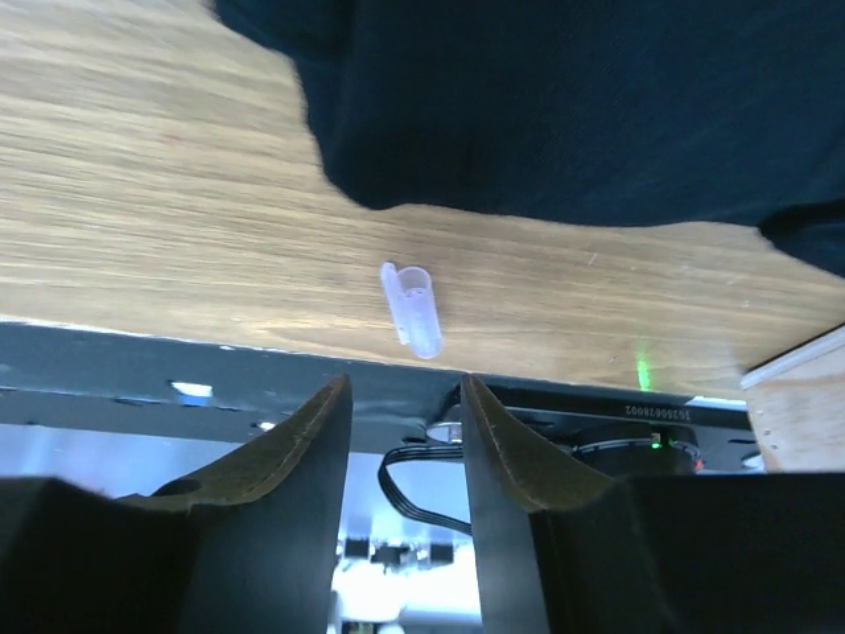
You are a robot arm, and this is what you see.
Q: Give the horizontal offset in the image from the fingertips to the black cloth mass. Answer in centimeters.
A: 3.1 cm right
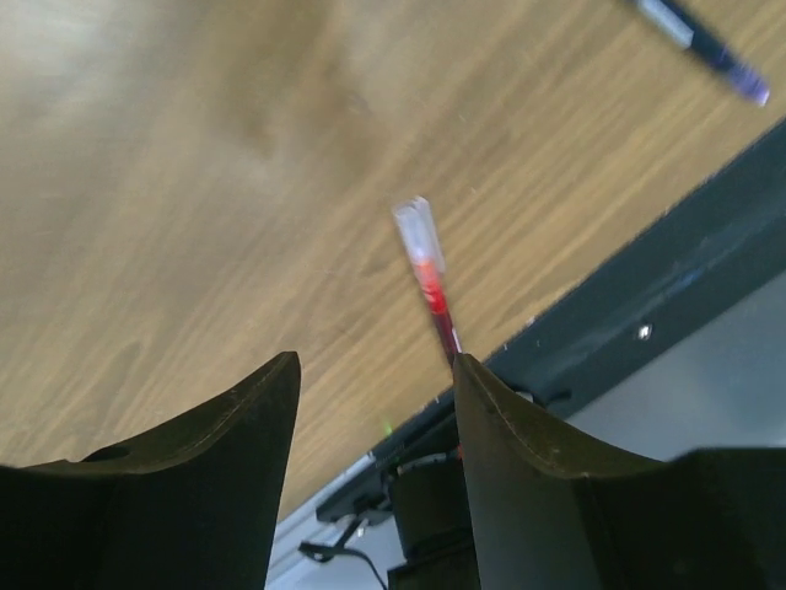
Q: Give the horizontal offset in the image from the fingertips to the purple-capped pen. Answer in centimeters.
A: 15.9 cm right
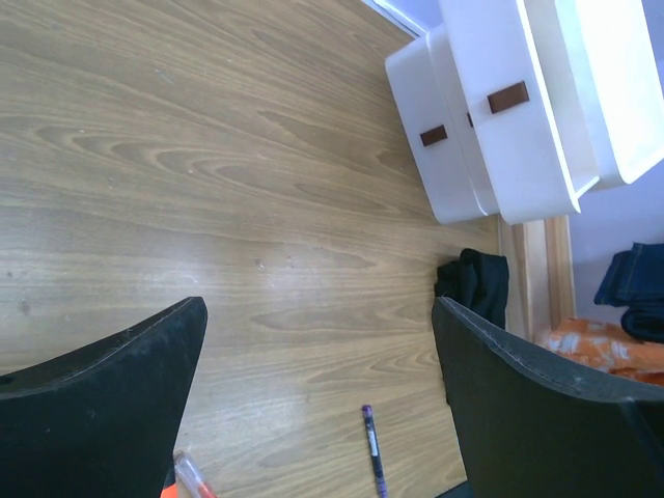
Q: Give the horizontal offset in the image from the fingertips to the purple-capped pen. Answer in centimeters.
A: 4.6 cm right
